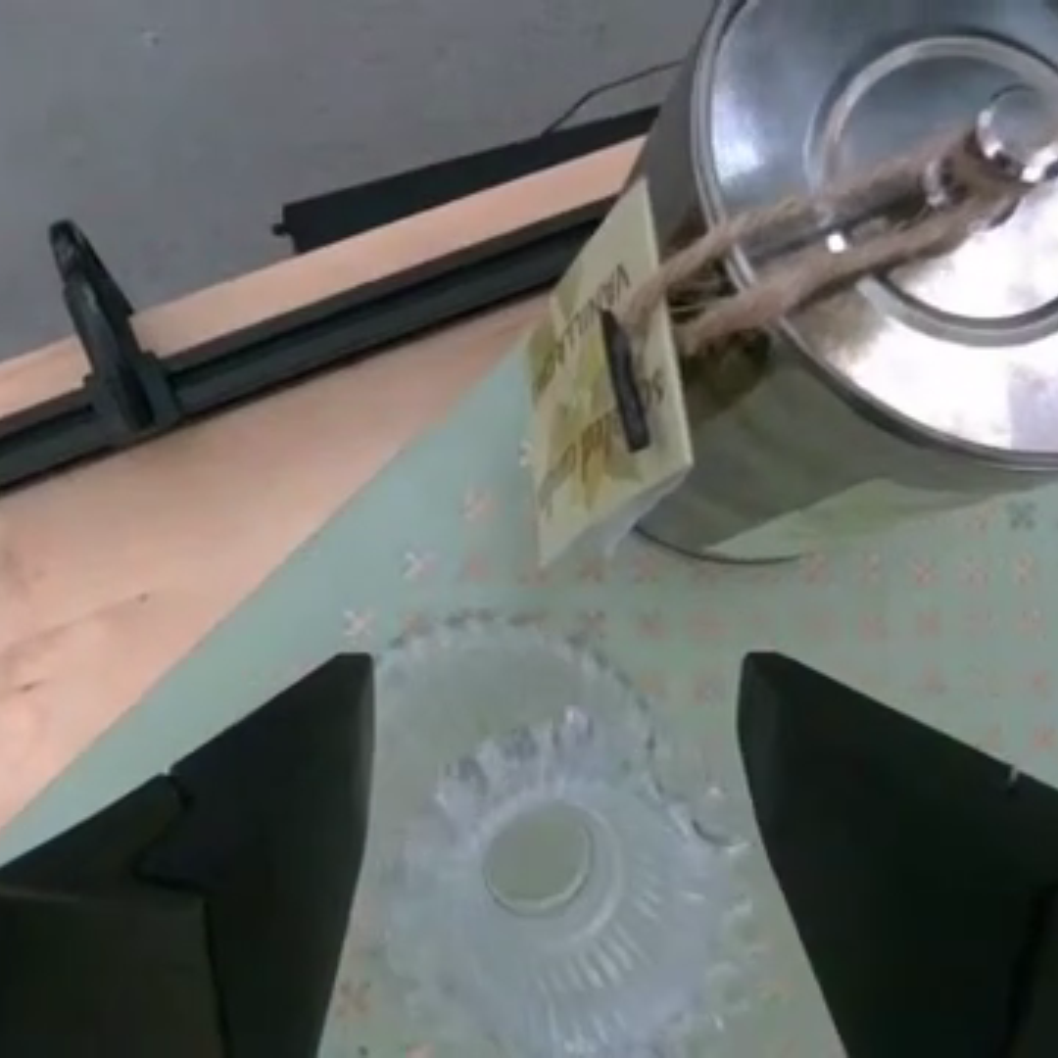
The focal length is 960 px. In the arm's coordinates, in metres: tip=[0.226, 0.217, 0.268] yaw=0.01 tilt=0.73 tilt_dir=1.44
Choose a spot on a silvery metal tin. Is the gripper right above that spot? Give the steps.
Silvery metal tin: pixel (1030, 357)
Where the gripper would land: (483, 784)
Error right in the picture ≈ 0.050 m
Error up in the picture ≈ 0.036 m
Picture right, in the arm's axes = (cos(yaw), sin(yaw)) = (cos(0.01), sin(0.01)) = (1.000, 0.010)
Picture up, in the arm's axes = (-sin(yaw), cos(yaw)) = (-0.010, 1.000)
Move = error right * picture right + error up * picture up = 0.050 * (1.000, 0.010) + 0.036 * (-0.010, 1.000) = (0.050, 0.036) m
New position = tip + move = (0.226, 0.217) + (0.050, 0.036) = (0.276, 0.253) m
Distance to move = sqrt(0.050^2 + 0.036^2) = 0.062 m
Lined up (within 0.02 m)? 0.062 >= 0.02, so no
